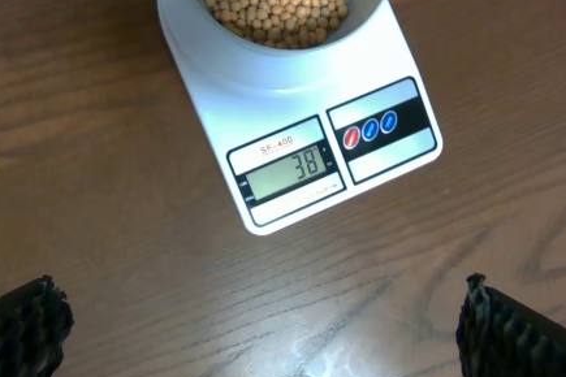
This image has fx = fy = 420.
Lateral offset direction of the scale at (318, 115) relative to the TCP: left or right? From the hand's current position, the scale is to the right.
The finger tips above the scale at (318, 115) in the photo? No.
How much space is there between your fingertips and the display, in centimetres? The distance separating the display from the fingertips is 19.4 cm.
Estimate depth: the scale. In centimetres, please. The scale is at a depth of 28.5 cm.
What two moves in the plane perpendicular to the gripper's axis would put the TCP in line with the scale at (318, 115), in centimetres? The sideways and vertical offset from the gripper's axis to the scale at (318, 115) is 3.4 cm to the right and 2.6 cm down.
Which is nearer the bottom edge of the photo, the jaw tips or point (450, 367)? Point (450, 367) is nearer the bottom of the photo than the jaw tips.
